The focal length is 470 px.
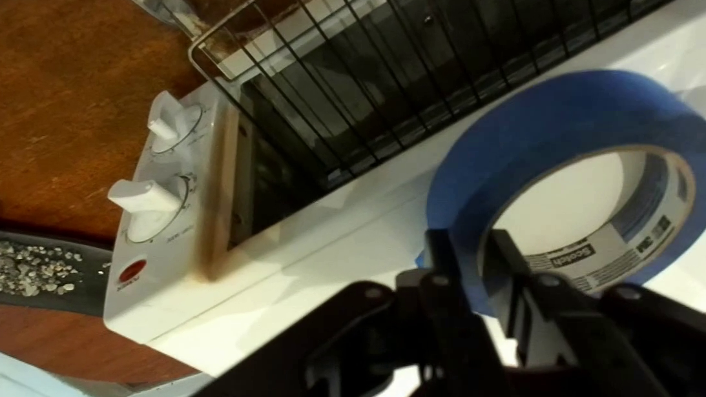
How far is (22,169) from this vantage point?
384mm

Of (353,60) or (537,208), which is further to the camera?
(353,60)

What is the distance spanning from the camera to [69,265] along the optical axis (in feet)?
1.457

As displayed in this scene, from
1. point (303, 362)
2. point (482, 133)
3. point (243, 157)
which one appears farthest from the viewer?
point (243, 157)

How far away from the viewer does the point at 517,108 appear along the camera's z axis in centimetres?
14.9

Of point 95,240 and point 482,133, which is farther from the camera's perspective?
point 95,240

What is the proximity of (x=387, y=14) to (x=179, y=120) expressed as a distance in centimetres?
14.6

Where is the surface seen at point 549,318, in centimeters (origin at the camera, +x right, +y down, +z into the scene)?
(4.3, 2.7, 10.2)

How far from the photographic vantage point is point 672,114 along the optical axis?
0.132 m

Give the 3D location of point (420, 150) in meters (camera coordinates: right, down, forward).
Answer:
(0.026, -0.019, 0.185)

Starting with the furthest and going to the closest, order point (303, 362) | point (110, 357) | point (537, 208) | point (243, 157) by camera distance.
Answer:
1. point (110, 357)
2. point (243, 157)
3. point (537, 208)
4. point (303, 362)

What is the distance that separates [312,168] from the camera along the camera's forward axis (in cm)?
36.2

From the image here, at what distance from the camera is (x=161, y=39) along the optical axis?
329 mm

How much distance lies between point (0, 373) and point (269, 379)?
6.608 feet

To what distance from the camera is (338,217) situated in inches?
7.46

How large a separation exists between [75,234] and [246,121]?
0.793 ft

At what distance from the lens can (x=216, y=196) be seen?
0.774ft

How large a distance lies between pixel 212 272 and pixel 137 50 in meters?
0.201

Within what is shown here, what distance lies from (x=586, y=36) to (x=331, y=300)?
293 millimetres

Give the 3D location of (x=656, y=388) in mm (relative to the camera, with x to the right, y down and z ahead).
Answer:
(51, 32, 77)

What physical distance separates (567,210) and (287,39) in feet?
0.669

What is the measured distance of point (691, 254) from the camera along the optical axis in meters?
0.236

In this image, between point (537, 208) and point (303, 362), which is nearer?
point (303, 362)
